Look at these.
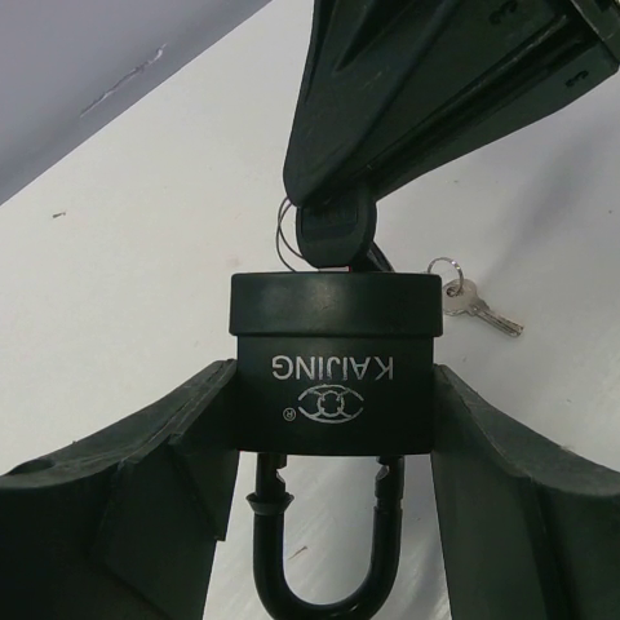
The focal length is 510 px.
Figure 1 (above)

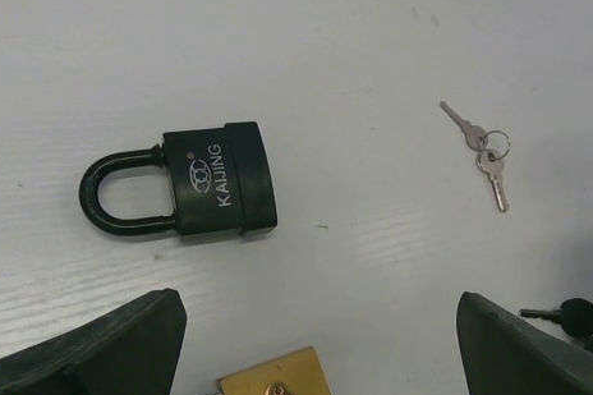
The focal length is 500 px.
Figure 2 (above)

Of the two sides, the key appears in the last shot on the right.
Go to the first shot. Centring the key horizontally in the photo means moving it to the left.
